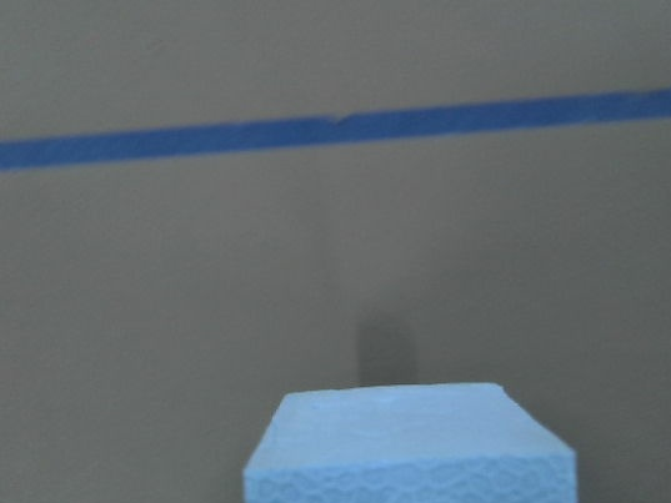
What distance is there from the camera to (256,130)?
193 millimetres

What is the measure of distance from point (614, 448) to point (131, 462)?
0.16m

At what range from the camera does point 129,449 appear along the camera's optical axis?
192 mm

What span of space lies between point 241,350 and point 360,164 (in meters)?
0.07

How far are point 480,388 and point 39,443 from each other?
0.14 m

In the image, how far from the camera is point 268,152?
192 mm

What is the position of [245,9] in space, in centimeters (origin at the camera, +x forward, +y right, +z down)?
(19.4, -3.0, -8.1)

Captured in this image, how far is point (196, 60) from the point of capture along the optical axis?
7.66 inches

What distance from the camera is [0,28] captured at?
0.20 m

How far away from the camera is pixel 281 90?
19.3 cm

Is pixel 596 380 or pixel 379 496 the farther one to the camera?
pixel 596 380

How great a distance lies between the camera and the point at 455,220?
0.19 metres

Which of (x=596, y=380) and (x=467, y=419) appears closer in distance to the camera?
(x=467, y=419)

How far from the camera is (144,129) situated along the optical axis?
0.20 m

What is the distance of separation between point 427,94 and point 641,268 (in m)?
0.09

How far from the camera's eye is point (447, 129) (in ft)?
0.62

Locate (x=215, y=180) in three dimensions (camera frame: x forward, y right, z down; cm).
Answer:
(19.3, -4.0, -2.4)

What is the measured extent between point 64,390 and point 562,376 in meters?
0.16

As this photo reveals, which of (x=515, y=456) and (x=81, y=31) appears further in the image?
(x=81, y=31)

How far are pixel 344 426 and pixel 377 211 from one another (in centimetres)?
8.4

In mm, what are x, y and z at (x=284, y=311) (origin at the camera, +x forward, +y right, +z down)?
(190, -17, 20)
